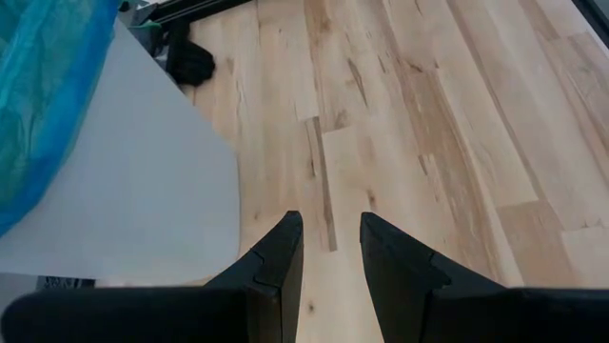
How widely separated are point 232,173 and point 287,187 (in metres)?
0.079

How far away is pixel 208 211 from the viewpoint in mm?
347

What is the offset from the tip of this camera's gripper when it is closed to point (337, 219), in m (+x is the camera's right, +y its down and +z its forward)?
(0.027, 0.036, 0.268)

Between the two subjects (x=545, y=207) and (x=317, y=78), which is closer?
(x=545, y=207)

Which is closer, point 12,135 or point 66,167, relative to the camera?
point 12,135

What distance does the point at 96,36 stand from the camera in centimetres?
19.3

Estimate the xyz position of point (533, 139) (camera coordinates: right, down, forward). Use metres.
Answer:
(0.259, -0.040, 0.349)

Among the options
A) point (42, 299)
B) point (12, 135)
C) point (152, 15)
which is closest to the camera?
point (42, 299)

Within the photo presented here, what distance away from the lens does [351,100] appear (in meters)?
0.445

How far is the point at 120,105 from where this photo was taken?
23.9 centimetres

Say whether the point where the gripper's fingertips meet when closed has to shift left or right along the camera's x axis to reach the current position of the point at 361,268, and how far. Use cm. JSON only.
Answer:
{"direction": "right", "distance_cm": 5.1}

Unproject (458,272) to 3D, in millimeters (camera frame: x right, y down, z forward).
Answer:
(32, 21, 64)

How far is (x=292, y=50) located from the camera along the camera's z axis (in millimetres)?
525

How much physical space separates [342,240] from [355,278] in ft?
0.150

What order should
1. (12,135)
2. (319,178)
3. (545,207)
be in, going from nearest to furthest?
(12,135), (545,207), (319,178)

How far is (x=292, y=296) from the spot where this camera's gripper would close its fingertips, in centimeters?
3.5

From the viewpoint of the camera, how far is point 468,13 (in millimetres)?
449

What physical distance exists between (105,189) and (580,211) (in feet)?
1.405

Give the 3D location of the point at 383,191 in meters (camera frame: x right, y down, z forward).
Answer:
(0.093, 0.021, 0.375)

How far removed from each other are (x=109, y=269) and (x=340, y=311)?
0.741 ft

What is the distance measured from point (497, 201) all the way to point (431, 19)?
29.6 cm

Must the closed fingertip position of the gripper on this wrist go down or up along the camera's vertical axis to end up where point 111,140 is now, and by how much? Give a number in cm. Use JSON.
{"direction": "up", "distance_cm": 4.4}

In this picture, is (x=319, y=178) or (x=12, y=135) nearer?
(x=12, y=135)

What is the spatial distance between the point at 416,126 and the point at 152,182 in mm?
313

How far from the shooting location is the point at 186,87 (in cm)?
56.6

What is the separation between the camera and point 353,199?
0.383m

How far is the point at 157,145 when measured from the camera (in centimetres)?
27.9
